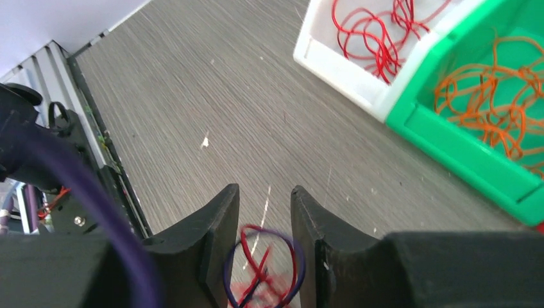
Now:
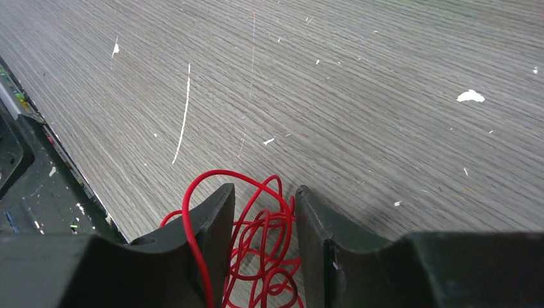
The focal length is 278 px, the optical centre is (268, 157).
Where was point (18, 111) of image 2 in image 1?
[104, 162]
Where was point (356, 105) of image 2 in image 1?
hidden
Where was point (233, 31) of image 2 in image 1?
[311, 173]
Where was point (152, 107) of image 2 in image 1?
hidden
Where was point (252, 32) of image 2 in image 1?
[326, 181]
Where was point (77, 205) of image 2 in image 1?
hidden
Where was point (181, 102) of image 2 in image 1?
[258, 217]
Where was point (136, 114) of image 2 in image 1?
hidden
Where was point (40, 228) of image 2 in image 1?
hidden
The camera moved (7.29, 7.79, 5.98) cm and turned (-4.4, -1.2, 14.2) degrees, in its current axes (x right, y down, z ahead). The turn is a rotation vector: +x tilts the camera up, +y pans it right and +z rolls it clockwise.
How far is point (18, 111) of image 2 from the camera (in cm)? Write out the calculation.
Match in image 1: (104, 162)
Lens distortion: small
Without the rotation = (104, 162) rotated by (4.4, 1.2, -14.2) degrees = (116, 180)
Shift in x = 116 − 18 = 98 px
Pixels from centre = 116 − 268 = -152 px
Depth = (focal length × move right − pixels from centre × move ahead) ÷ shift = (278 × 7.29 − (-152) × 5.98) ÷ 98 = (2026.62 − (-908.96)) ÷ 98 = 2935.58 ÷ 98 = 30.0 cm
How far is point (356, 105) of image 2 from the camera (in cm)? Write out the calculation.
Match in image 1: hidden, so can't triangulate
Depth by eye ≈ 15.5 cm
